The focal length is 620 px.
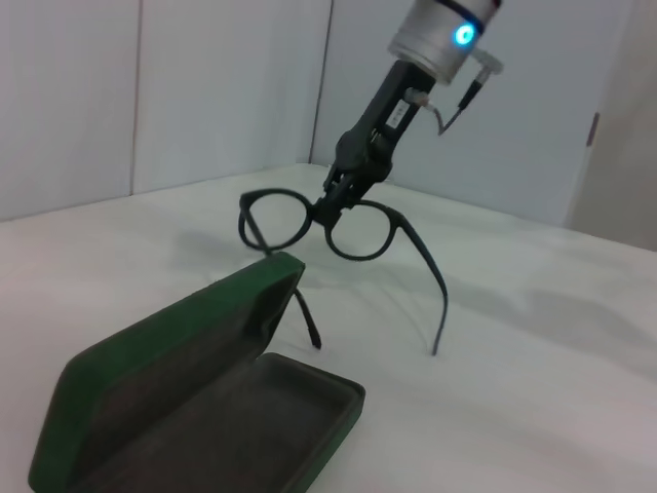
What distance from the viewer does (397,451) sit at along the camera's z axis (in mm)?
322

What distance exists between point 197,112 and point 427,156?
34.8 cm

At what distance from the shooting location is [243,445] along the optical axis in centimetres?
28.8

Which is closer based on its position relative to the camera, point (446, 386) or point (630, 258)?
point (446, 386)

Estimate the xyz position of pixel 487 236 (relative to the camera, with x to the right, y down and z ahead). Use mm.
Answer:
(194, -15, 737)

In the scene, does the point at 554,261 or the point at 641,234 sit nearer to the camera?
the point at 554,261

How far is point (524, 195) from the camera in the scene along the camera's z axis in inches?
33.27

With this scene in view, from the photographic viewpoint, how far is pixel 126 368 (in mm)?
221

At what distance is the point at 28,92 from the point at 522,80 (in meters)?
0.587

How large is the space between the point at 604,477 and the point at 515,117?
0.585 meters

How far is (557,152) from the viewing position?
32.04 inches

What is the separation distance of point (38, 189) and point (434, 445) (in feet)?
1.325

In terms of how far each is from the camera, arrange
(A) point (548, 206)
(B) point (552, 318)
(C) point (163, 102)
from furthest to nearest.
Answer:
(A) point (548, 206), (C) point (163, 102), (B) point (552, 318)

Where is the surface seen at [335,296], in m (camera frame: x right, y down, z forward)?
(0.011, 0.038, 0.499)

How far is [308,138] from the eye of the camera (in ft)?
3.131

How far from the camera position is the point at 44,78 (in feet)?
1.693

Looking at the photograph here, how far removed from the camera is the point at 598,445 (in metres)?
0.357

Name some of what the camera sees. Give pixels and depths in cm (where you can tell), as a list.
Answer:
- pale wall (155,92): 63.3 cm
- glasses (276,220)
